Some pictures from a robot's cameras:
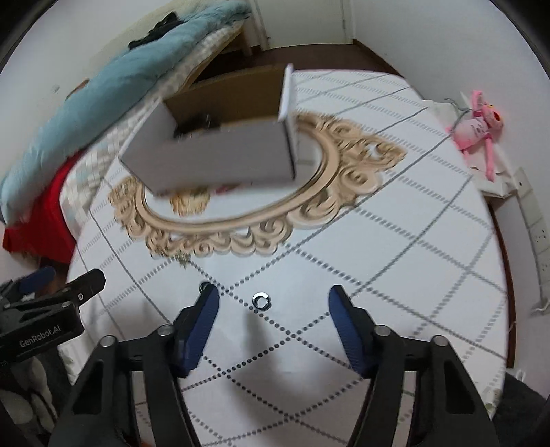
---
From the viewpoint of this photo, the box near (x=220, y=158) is 18 cm away.
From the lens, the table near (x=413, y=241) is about 15 cm away.
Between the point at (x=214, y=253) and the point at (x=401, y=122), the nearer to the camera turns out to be the point at (x=214, y=253).
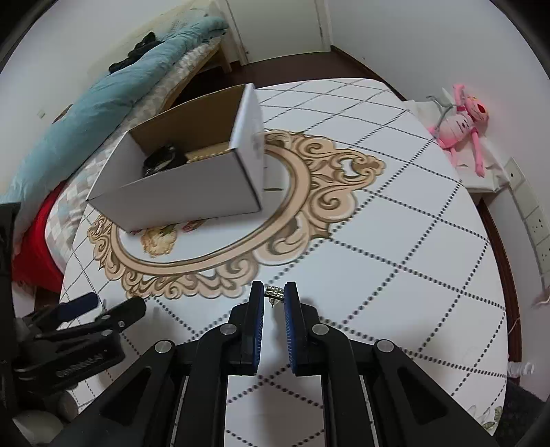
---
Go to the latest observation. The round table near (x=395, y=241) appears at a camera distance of 15 cm.
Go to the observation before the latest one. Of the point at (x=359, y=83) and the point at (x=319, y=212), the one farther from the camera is the point at (x=359, y=83).
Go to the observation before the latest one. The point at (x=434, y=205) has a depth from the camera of 16 cm.
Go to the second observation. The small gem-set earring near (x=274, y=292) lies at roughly 14 cm from the camera.
